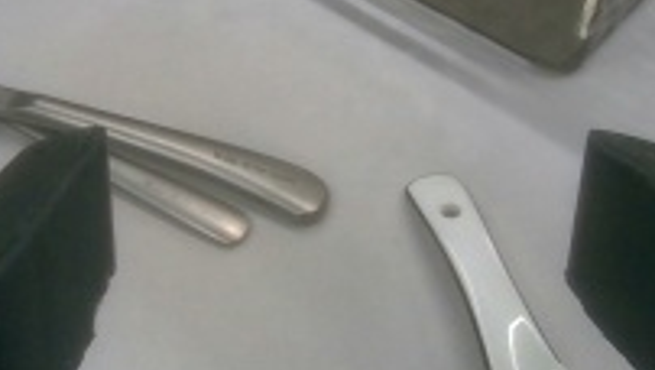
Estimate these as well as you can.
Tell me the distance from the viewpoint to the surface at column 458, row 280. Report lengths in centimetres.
approximately 19.9 cm

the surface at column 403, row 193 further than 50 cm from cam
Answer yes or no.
no

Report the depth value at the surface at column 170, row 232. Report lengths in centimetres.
approximately 22.2 cm

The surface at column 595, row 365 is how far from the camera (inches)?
approximately 7.7 in

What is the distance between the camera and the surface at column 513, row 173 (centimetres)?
approximately 23.3 cm

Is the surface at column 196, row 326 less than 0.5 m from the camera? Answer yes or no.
yes

